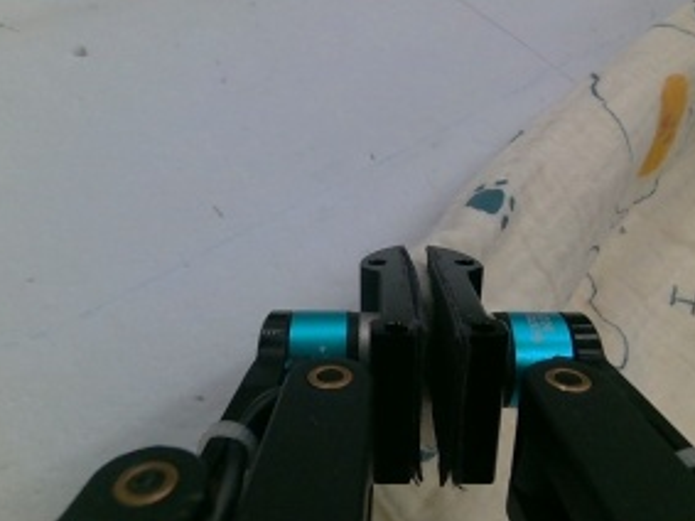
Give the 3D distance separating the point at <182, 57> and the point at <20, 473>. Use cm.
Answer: approx. 17.0cm
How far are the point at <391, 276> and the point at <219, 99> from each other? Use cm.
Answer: approx. 15.0cm
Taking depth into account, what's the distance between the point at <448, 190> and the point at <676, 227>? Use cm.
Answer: approx. 9.7cm
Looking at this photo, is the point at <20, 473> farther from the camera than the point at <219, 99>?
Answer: no
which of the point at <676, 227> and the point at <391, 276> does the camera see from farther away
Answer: the point at <676, 227>
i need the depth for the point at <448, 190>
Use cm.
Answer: approx. 20.7cm
